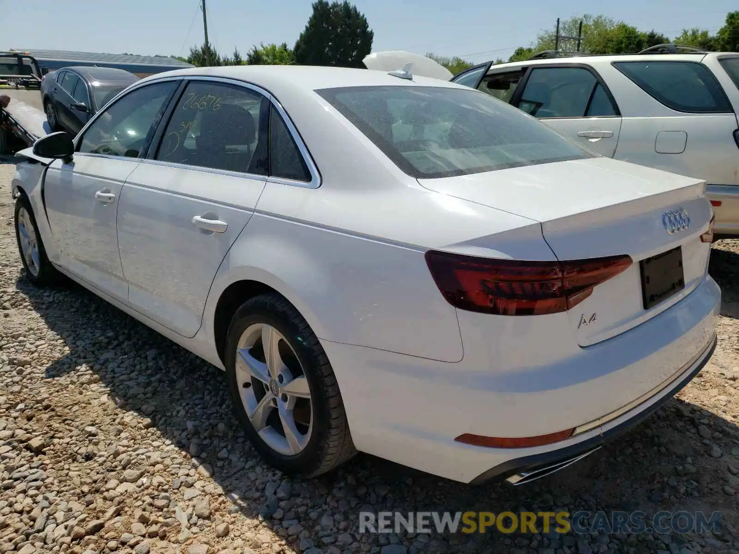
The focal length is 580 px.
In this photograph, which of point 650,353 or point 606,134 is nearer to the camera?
point 650,353

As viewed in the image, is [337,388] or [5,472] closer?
[337,388]

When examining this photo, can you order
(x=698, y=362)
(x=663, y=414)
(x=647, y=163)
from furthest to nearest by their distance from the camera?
(x=647, y=163)
(x=663, y=414)
(x=698, y=362)

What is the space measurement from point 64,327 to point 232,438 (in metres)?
1.83

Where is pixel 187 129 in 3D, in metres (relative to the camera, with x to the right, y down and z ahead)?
(-0.91, -0.73, 2.90)

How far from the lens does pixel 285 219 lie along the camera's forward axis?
2.11m

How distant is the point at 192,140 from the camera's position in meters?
2.84

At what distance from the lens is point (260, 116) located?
97.6 inches

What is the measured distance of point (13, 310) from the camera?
412 cm

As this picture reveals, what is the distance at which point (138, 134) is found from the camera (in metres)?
3.22

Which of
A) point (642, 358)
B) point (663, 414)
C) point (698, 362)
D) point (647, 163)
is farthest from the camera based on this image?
point (647, 163)

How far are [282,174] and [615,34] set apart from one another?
47.4 m

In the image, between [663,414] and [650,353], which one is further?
[663,414]

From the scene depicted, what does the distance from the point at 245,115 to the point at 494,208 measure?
4.45 feet

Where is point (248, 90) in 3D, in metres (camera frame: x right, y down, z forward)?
(-0.54, -0.83, 2.60)

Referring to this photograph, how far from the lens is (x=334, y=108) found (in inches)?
89.0

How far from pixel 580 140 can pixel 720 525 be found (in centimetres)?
338

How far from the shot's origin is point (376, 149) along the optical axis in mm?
2062

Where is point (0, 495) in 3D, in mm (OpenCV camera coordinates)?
(-1472, 873, 2318)

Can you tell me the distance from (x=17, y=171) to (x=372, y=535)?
392cm

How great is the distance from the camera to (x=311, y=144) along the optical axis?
2.20 m

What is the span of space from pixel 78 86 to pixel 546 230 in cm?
1108

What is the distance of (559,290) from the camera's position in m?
1.63
